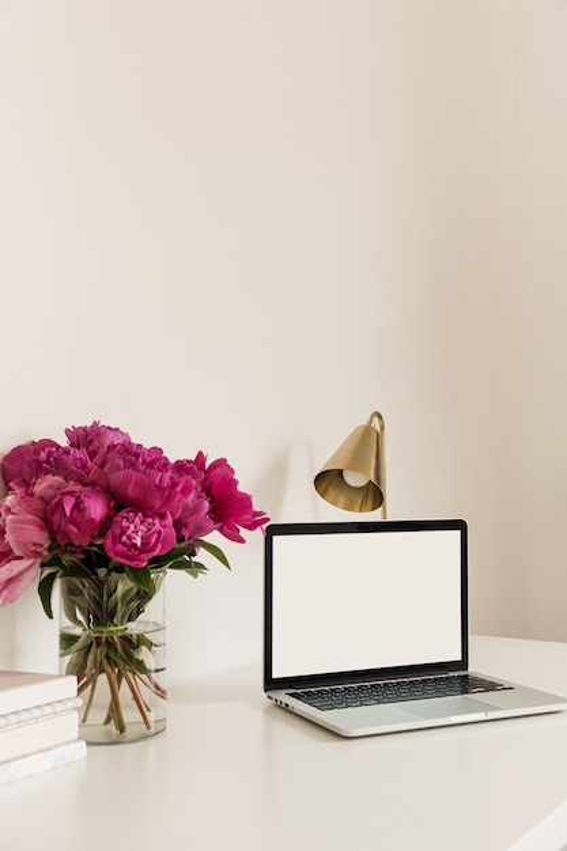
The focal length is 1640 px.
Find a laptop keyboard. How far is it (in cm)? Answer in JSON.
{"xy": [399, 691], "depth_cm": 209.0}
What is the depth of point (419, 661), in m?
2.21
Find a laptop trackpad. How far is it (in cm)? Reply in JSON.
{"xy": [450, 707], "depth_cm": 200.1}
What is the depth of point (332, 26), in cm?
259.2
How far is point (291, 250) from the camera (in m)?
2.47
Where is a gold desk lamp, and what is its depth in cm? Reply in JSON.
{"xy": [356, 471], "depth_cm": 238.6}
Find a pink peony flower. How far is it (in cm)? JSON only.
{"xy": [140, 479], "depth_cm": 185.1}
